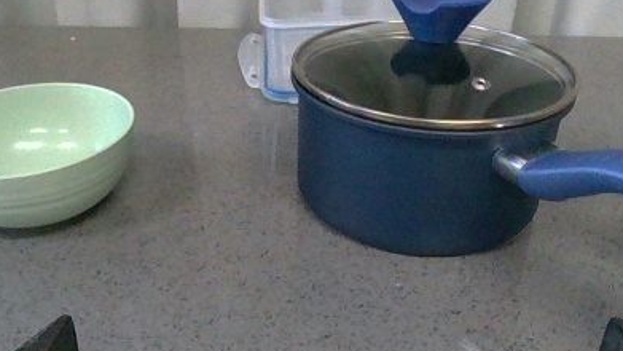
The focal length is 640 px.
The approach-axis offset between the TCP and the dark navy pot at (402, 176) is 22.6 cm.
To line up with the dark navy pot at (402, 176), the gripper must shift right.
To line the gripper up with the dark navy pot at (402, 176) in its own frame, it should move 6.0 cm right and 9.6 cm down.
